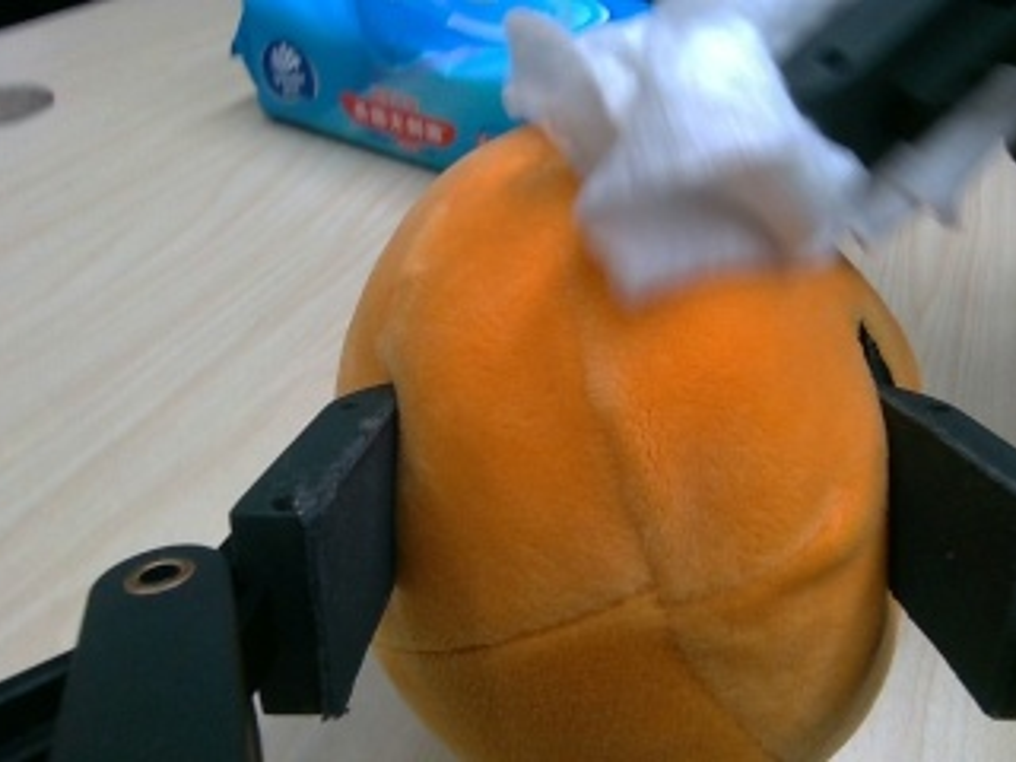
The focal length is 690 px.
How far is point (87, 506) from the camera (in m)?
0.190
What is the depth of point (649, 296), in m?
0.071
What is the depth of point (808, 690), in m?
0.075
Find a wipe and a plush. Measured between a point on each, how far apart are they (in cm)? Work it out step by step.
Wipe: pixel (722, 192), depth ≈ 7.8 cm
Plush: pixel (639, 611), depth ≈ 7.1 cm
Difference in the image plane ≈ 4.6 cm
Depth difference = 7.8 - 7.1 = 0.7 cm
Total distance = √(difference in the image plane² + depth difference²) = √(4.6² + 0.7²) = 4.7 cm
